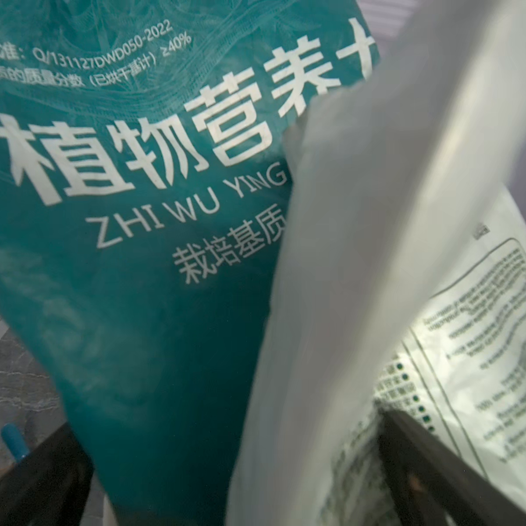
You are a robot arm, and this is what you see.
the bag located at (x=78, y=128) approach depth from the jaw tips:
1.5 in
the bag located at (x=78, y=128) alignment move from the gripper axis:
left: 1.9 in and up: 3.2 in
